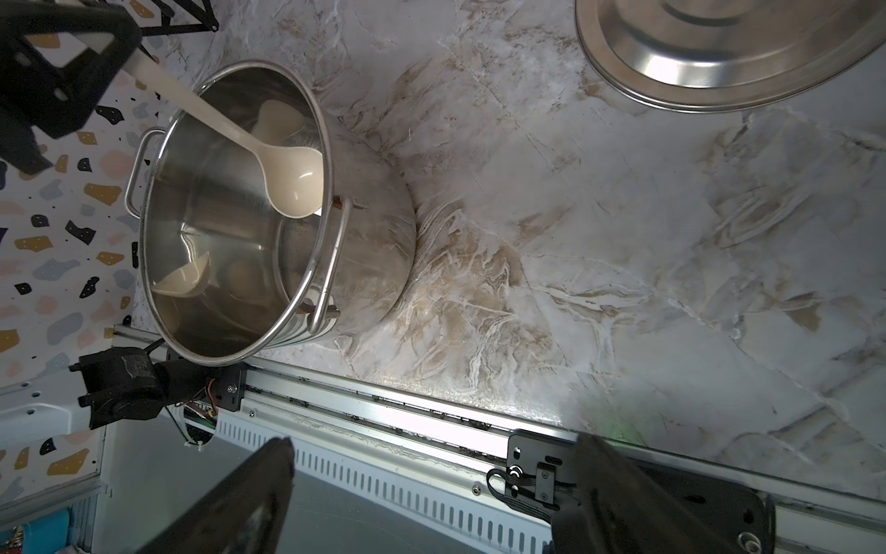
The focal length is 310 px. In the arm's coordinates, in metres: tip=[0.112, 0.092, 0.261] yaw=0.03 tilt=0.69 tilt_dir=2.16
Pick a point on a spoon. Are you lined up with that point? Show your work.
Spoon: pixel (290, 164)
Where the gripper would land if lowered vertically: (535, 354)
Gap right in the picture ≈ -0.239 m
Gap up in the picture ≈ 0.188 m
Picture right, in the arm's axes = (cos(yaw), sin(yaw)) = (cos(0.03), sin(0.03)) = (1.000, 0.030)
Picture up, in the arm's axes = (-sin(yaw), cos(yaw)) = (-0.030, 1.000)
Move = gap right · picture right + gap up · picture up = -0.239 · (1.000, 0.030) + 0.188 · (-0.030, 1.000) = (-0.245, 0.181) m
New position = tip + move = (0.112, 0.092) + (-0.245, 0.181) = (-0.133, 0.273) m
Length of the move = √((-0.245)² + 0.181²) = 0.305 m
Lined up (within 0.02 m)? 0.305 ≥ 0.02, so no
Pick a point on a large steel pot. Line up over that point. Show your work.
Large steel pot: pixel (306, 280)
Where the gripper would land if lowered vertically: (535, 354)
Gap right in the picture ≈ -0.143 m
Gap up in the picture ≈ 0.061 m
Picture right, in the arm's axes = (cos(yaw), sin(yaw)) = (cos(0.03), sin(0.03)) = (1.000, 0.030)
Picture up, in the arm's axes = (-sin(yaw), cos(yaw)) = (-0.030, 1.000)
Move = gap right · picture right + gap up · picture up = -0.143 · (1.000, 0.030) + 0.061 · (-0.030, 1.000) = (-0.145, 0.057) m
New position = tip + move = (0.112, 0.092) + (-0.145, 0.057) = (-0.033, 0.149) m
Length of the move = √((-0.145)² + 0.057²) = 0.156 m
Lined up already (within 0.02 m)? 0.156 ≥ 0.02, so no
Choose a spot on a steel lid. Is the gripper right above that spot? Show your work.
Steel lid: pixel (687, 54)
Where the gripper would land if lowered vertically: (535, 354)
Gap right in the picture ≈ 0.143 m
Gap up in the picture ≈ 0.259 m
Picture right, in the arm's axes = (cos(yaw), sin(yaw)) = (cos(0.03), sin(0.03)) = (1.000, 0.030)
Picture up, in the arm's axes = (-sin(yaw), cos(yaw)) = (-0.030, 1.000)
Move = gap right · picture right + gap up · picture up = 0.143 · (1.000, 0.030) + 0.259 · (-0.030, 1.000) = (0.135, 0.263) m
New position = tip + move = (0.112, 0.092) + (0.135, 0.263) = (0.247, 0.355) m
Length of the move = √(0.135² + 0.263²) = 0.296 m
Lined up (within 0.02 m)? 0.296 ≥ 0.02, so no
